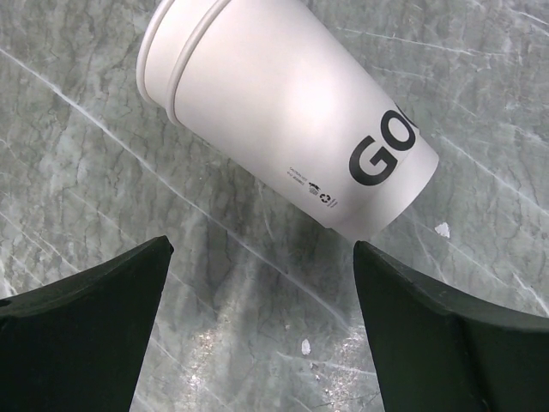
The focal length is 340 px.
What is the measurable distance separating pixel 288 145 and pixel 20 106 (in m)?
0.19

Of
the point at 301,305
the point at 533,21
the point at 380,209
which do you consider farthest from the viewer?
the point at 533,21

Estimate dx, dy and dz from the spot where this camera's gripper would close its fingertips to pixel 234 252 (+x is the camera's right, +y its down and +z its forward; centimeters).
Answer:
(-1.7, 0.9, 5.0)

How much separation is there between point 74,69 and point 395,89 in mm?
207

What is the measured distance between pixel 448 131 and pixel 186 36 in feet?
0.54

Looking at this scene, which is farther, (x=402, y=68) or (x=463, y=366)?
(x=402, y=68)

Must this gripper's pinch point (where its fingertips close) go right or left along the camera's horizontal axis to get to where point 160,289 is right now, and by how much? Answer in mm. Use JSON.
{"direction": "left", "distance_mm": 41}

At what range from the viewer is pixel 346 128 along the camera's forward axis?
0.435 feet

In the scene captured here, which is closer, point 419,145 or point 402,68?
point 419,145

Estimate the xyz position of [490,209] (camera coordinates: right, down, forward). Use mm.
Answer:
(131, 1, 201)

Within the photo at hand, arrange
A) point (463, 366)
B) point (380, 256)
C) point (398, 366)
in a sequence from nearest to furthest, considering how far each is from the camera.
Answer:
1. point (463, 366)
2. point (398, 366)
3. point (380, 256)

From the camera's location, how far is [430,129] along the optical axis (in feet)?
0.68

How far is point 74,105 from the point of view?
0.698 feet

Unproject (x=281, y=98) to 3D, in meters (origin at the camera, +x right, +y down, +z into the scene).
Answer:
(0.003, -0.043, 0.131)

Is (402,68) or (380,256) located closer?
(380,256)

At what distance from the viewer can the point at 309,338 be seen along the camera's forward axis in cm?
19.2

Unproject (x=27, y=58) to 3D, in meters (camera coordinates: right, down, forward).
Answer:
(-0.161, -0.098, 0.217)

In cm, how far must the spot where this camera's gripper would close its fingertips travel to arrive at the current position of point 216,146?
5.1

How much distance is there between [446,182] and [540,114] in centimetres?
7.6

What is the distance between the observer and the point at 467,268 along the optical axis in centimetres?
19.7

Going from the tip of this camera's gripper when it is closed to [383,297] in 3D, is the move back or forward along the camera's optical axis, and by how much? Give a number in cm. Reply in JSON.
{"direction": "back", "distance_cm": 4.0}

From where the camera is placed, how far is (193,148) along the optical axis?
0.21 metres

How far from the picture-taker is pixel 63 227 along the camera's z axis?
0.20 metres

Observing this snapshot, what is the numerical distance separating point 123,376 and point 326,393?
0.405 ft

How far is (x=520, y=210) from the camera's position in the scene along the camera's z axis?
0.658ft

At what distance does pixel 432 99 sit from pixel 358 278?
0.445ft

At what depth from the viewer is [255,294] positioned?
0.20 metres
